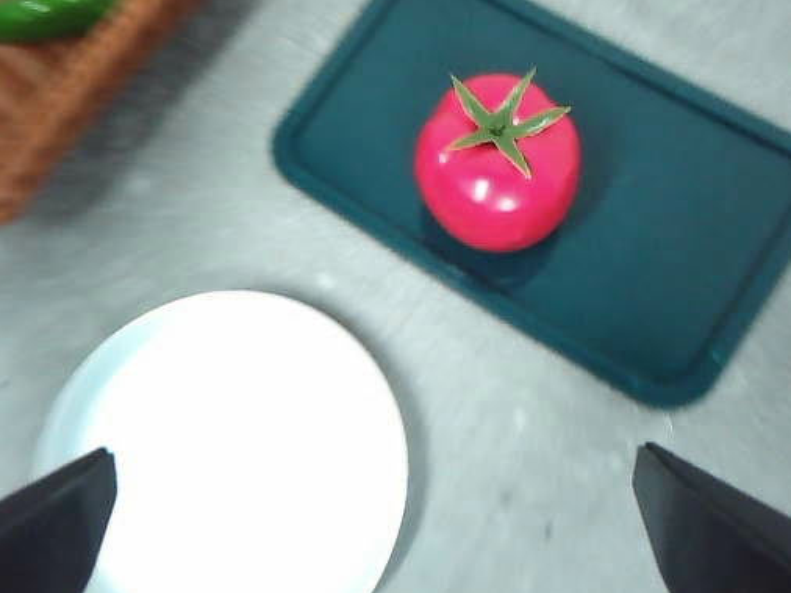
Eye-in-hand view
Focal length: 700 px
Question: What distance is the green pepper at pixel (41, 2) from the camera at?
[A] 73.9 cm
[B] 39.6 cm
Answer: B

Question: Q: lateral offset of the tomato at pixel (499, 163) from the end effector's fingertips.
[A] left: 5.5 cm
[B] right: 5.5 cm
Answer: B

Question: How far away along the pointing direction is the tomato at pixel (499, 163) from the gripper fingertips?
[A] 37.9 cm
[B] 21.1 cm
Answer: B

Question: how much sideways and how much vertical for the gripper to target the green pepper at pixel (41, 2)
[A] left: 18.7 cm, up: 8.3 cm
[B] right: 18.7 cm, down: 8.3 cm
[C] left: 18.7 cm, down: 8.3 cm
[D] right: 18.7 cm, up: 8.3 cm
Answer: A

Question: How much approach distance remains between the fingertips and the tray at pixel (707, 252)?
[A] 24.1 cm
[B] 44.2 cm
[C] 13.1 cm
[D] 7.1 cm
Answer: A

Question: In the wrist cam view, is the tomato at pixel (499, 163) up or down from where the gripper points, and by how much?
Answer: up: 1.4 cm

